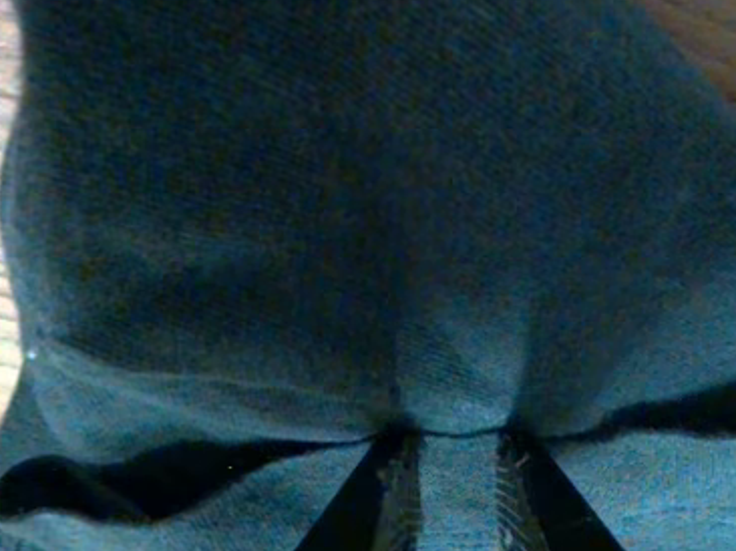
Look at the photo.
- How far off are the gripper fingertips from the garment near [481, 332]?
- 2.1 centimetres.
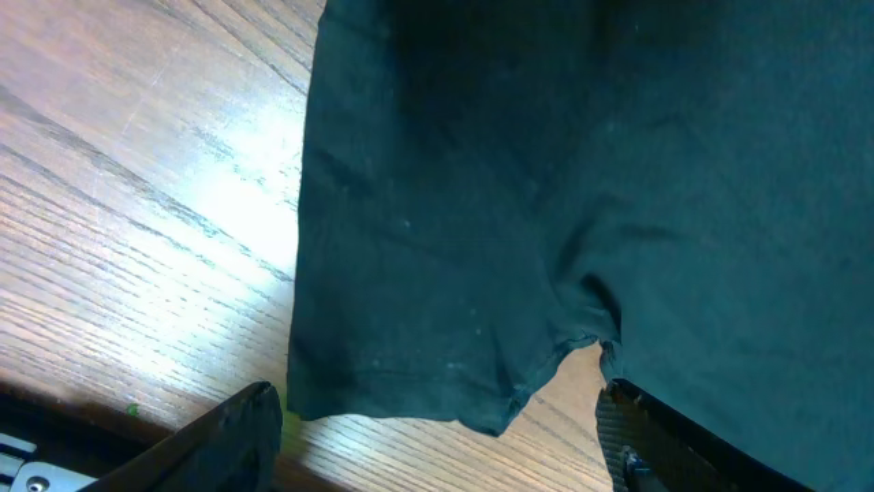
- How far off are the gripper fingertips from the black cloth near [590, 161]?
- 14.1 centimetres.
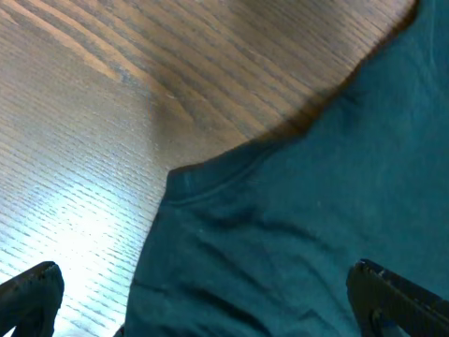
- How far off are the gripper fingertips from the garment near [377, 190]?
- 21.6 centimetres.
